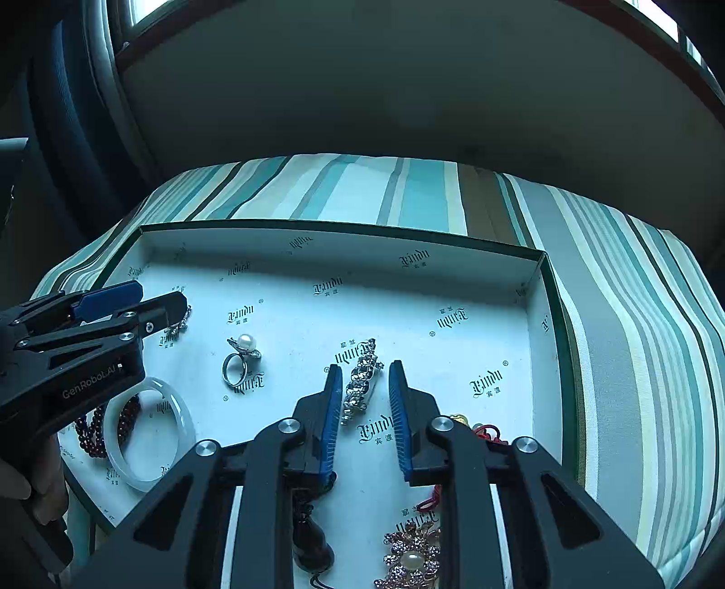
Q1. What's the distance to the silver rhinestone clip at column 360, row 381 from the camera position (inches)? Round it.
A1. approx. 5 inches

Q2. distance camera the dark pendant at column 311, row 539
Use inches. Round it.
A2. approx. 3 inches

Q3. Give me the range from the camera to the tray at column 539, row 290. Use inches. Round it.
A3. approx. 5 inches

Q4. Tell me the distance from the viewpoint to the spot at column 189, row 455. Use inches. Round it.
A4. approx. 2 inches

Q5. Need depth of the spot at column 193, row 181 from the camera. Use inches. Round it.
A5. approx. 14 inches

